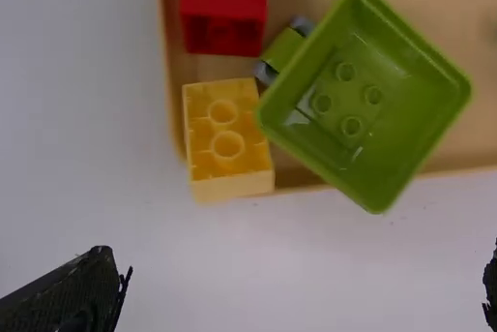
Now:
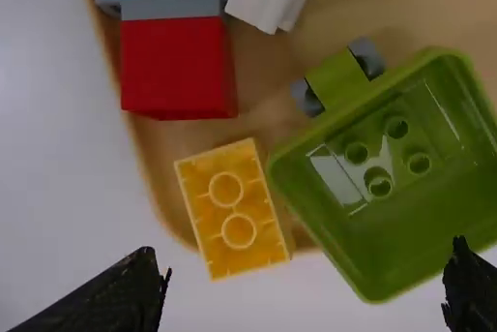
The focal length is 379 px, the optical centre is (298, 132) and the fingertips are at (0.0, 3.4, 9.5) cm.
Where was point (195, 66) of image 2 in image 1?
out of view
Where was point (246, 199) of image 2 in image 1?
[239, 123]
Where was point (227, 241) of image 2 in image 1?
[215, 153]
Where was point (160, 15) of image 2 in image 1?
out of view
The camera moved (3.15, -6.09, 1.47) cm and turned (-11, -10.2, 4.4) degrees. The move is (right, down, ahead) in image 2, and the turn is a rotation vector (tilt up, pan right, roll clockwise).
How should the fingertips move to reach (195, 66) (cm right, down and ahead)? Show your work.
Same point in image 1: out of view, so can't triangulate
Estimated depth ≈ 12.0 cm
Right of the camera = (x - centre x) × depth / focal length = (195 - 298) × 12.0 / 379 = -3.3 cm
Down from the camera = (y - centre y) × depth / focal length = (66 - 132) × 12.0 / 379 = -2.1 cm
Offset = (right, down, depth) - fingertips = (-3.3, -2.1, 12.0) - (0.0, 3.4, 9.5) = (-3.3, -5.5, 2.5) cm
If I closed now, would that point be between the fingertips? no
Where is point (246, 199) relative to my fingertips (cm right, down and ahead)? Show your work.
Same point in image 1: (239, 123)
Lens distortion: small
With the camera's turn undone = (239, 123) rotated by (11, 10.2, -4.4) degrees = (303, 51)
Disparity in y = 51 - 199 = -148 px
Pixels from centre = 51 - 132 = -81 px
Depth = (focal length × move down - pixels from centre × move ahead) / disparity = (379 × (-6.09) - (-81) × 1.47) / (-148) = (-2308.11 - (-119.07)) / (-148) = -2189.04 / (-148) = 14.8 cm
Right of the camera = (x - centre x) × depth / focal length = (246 - 298) × 14.8 / 379 = -2.0 cm
Down from the camera = (y - centre y) × depth / focal length = (199 - 132) × 14.8 / 379 = 2.6 cm
Offset = (right, down, depth) - fingertips = (-2.0, 2.6, 14.8) - (0.0, 3.4, 9.5) = (-2.0, -0.8, 5.3) cm
If I closed now, would that point be between the fingertips? no
